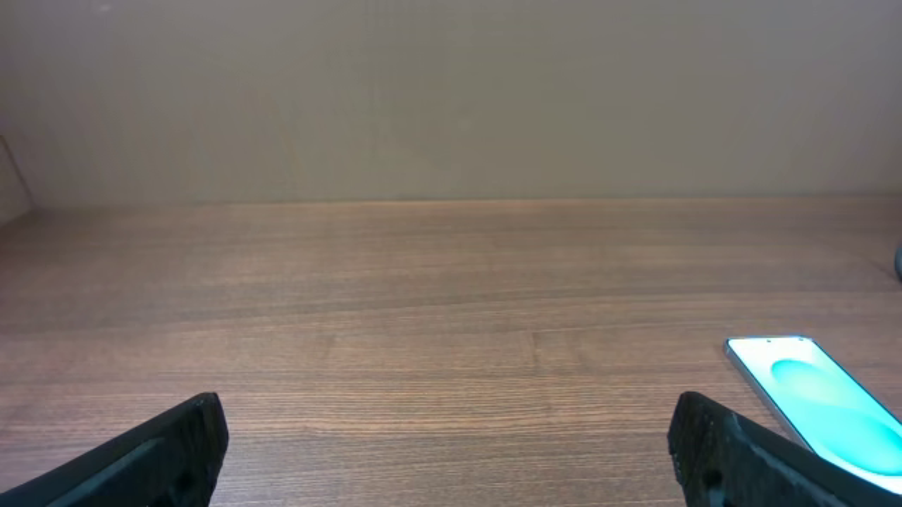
the phone located at (x=837, y=421) up/down from approach axis (gripper frame): down 15.5 cm
sideways alignment to the phone located at (x=837, y=421): right 25.1 cm
TCP to the phone located at (x=837, y=421) along tool axis: 14.6 cm
